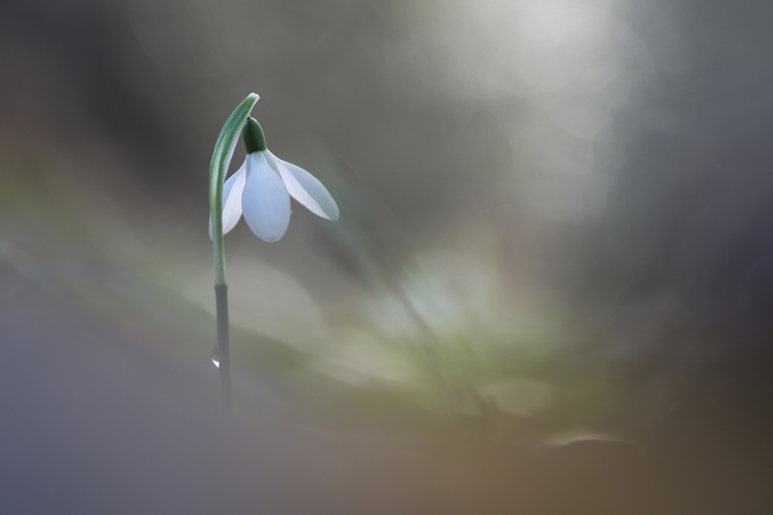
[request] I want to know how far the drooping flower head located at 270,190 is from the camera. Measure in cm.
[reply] About 10.3 centimeters.
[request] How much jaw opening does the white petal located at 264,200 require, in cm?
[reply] About 1.1 centimeters.
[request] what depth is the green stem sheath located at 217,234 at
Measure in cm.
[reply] About 9.7 centimeters.
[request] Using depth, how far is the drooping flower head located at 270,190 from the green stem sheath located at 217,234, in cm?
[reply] About 1.5 centimeters.
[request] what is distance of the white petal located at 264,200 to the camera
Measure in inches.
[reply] About 4.0 inches.
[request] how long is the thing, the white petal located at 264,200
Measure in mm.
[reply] About 20 millimeters.
